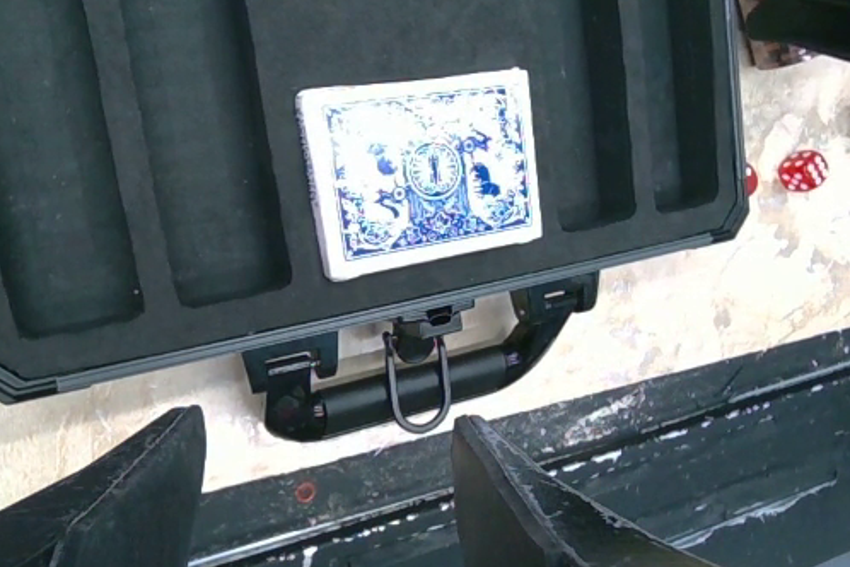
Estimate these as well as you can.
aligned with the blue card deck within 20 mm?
No.
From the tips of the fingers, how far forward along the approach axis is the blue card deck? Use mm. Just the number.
141
